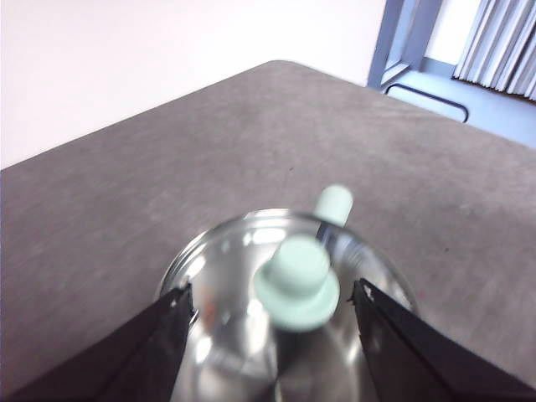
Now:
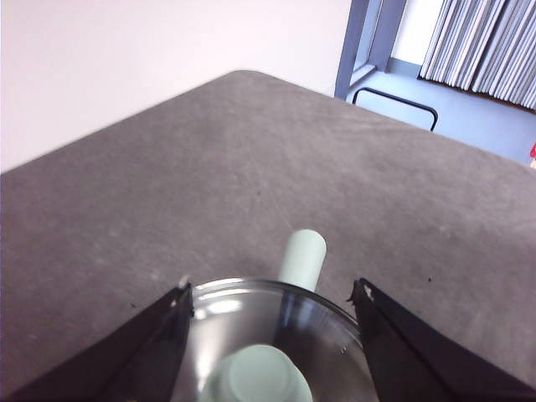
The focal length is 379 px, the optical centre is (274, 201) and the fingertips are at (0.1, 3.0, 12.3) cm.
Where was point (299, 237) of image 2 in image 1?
[329, 191]
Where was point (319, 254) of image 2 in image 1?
[347, 205]
